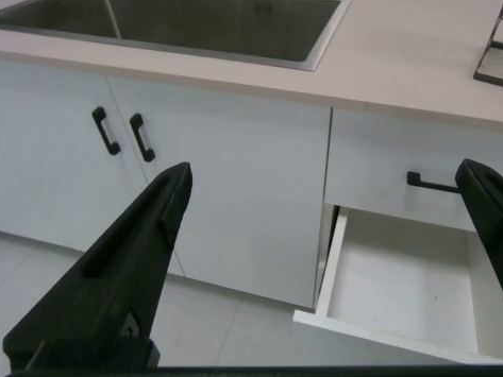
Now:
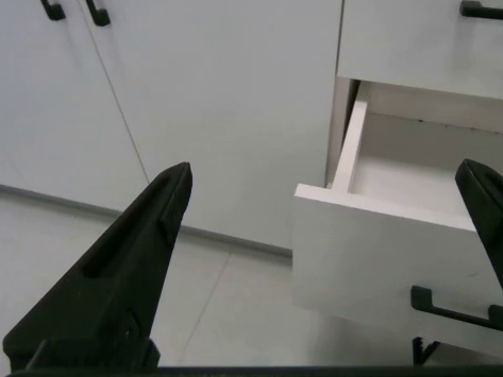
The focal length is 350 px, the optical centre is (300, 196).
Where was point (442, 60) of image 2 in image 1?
[398, 202]
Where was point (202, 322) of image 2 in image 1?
[219, 362]
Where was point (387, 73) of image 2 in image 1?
[360, 206]
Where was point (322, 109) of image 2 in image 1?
[313, 222]
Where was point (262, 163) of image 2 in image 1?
[267, 248]
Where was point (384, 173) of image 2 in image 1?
[361, 259]
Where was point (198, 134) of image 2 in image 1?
[218, 227]
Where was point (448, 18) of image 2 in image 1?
[400, 181]
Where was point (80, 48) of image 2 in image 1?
[129, 168]
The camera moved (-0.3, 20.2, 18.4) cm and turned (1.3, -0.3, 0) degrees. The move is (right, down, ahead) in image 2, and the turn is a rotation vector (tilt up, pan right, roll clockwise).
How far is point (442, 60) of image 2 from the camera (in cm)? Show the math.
Same point in image 1: (398, 202)
Lens distortion: small
Without the rotation = (398, 202) rotated by (-1.3, 0.3, 0) degrees = (400, 210)
Parallax in y = 210 - 60 = 150 px
Pixels from centre = 210 - 196 = 14 px
Depth = (focal length * move down - pixels from centre * move ahead) / parallax = (350 * 20.2 - 14 * 18.4) / 150 = (7070 - 257.6) / 150 = 6812.4 / 150 = 45.4 cm
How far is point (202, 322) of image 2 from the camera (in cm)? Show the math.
Same point in image 1: (219, 362)
Lens distortion: small
Without the rotation = (219, 362) rotated by (-1.3, 0.3, 0) degrees = (220, 372)
Parallax in y = 372 - 322 = 50 px
Pixels from centre = 372 - 196 = 176 px
Depth = (focal length * move down - pixels from centre * move ahead) / parallax = (350 * 20.2 - 176 * 18.4) / 50 = (7070 - 3238.4) / 50 = 3831.6 / 50 = 76.6 cm
